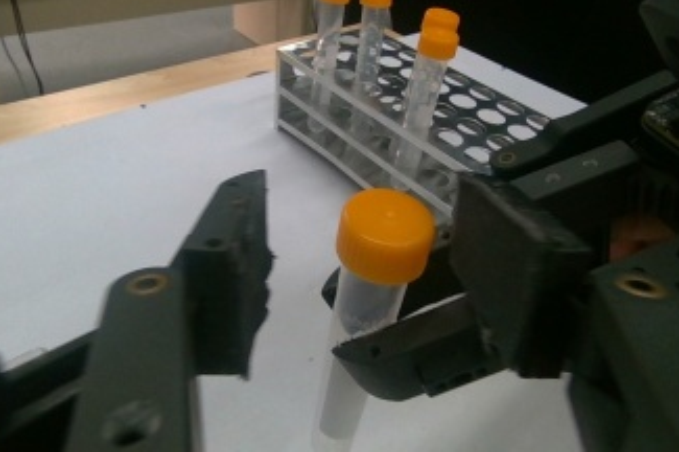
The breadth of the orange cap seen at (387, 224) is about 0.020 m.
